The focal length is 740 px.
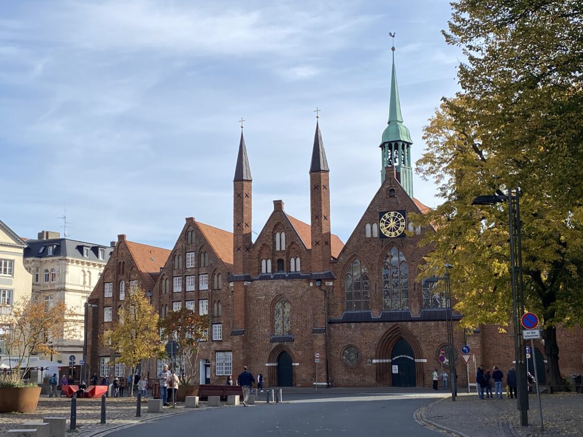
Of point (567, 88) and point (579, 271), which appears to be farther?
point (579, 271)

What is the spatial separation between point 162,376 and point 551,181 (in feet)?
70.3

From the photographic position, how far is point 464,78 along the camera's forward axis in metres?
20.2

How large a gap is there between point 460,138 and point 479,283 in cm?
652

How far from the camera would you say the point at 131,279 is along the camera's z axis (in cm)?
6969

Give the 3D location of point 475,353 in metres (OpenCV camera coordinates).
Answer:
(13.48, 9.86, 53.81)

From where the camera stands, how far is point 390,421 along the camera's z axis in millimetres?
23578

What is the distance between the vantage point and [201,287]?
6538 centimetres

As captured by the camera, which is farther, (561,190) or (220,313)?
(220,313)

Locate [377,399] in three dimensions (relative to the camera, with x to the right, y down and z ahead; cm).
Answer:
(472, 989, 4022)

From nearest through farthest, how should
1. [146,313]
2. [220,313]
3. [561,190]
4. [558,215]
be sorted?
[561,190] → [558,215] → [146,313] → [220,313]

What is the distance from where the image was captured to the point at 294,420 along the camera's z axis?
24141mm

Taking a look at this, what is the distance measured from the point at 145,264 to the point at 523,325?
55.6 meters

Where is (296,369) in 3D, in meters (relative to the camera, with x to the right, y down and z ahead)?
(0.44, 12.23, 59.50)

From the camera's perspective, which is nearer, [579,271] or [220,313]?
[579,271]

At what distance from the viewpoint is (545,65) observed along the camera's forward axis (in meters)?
18.5

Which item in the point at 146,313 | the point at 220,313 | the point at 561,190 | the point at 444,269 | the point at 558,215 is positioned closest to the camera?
the point at 561,190

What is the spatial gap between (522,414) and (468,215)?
11.8m

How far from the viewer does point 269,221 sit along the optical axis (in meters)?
62.7

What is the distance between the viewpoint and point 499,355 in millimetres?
54125

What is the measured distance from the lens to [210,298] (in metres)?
64.6

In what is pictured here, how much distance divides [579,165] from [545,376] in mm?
37724

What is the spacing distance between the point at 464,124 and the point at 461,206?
34.4 feet
